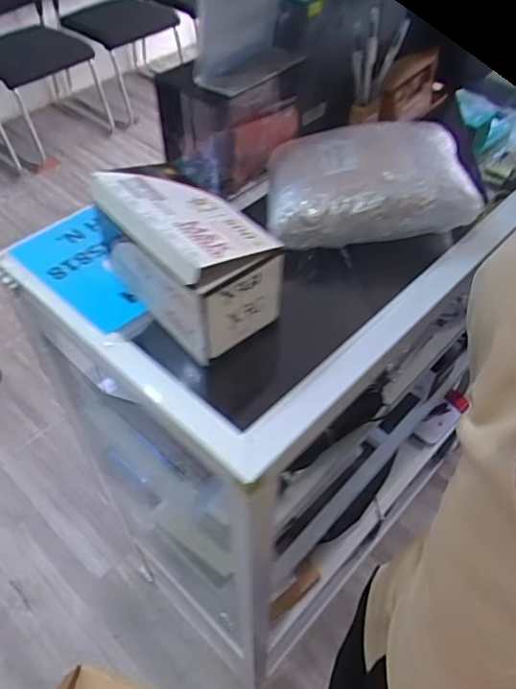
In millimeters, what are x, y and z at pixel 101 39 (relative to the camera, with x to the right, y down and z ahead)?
(-640, -1243, 2237)

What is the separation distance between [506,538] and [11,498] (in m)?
1.56

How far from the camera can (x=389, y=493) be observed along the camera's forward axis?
120.4 centimetres

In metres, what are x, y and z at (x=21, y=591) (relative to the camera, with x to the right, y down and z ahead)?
(-0.597, 0.624, 1.385)

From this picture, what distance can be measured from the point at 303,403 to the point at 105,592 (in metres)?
1.13

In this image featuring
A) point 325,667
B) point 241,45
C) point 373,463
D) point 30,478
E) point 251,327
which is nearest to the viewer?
point 251,327

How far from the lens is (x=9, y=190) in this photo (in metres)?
2.35

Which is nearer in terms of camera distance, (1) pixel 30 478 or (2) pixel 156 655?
(2) pixel 156 655

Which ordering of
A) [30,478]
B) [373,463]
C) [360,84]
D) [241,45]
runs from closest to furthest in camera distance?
1. [241,45]
2. [360,84]
3. [373,463]
4. [30,478]

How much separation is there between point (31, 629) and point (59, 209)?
172.8 centimetres

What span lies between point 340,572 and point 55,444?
943 mm

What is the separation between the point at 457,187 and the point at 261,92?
23.7 cm

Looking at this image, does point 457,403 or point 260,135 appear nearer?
point 260,135

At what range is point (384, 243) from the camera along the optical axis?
633mm

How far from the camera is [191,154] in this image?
661 millimetres

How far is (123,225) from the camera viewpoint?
48.9cm

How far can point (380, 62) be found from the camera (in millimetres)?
661

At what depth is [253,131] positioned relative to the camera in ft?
2.10

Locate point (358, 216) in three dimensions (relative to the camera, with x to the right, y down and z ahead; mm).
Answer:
(105, -134, 572)

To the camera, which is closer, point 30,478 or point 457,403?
point 457,403

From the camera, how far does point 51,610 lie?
1.35m

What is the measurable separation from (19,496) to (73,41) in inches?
78.37

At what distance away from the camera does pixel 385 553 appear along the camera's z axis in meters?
1.43
